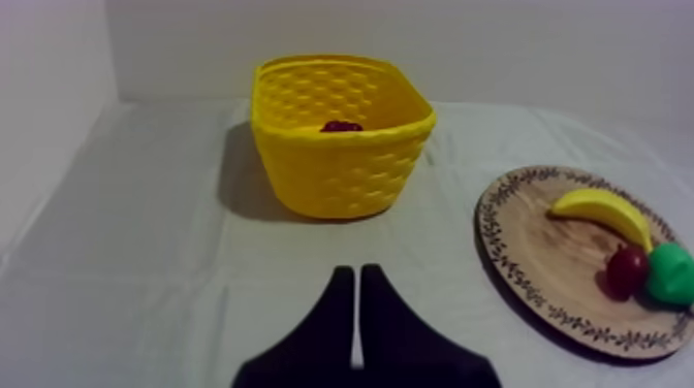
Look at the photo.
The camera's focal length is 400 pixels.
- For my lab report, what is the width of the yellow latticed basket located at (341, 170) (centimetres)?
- 17.1 centimetres
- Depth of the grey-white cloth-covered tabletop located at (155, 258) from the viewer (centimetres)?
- 37.1 centimetres
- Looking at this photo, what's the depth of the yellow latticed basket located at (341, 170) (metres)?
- 0.380 metres
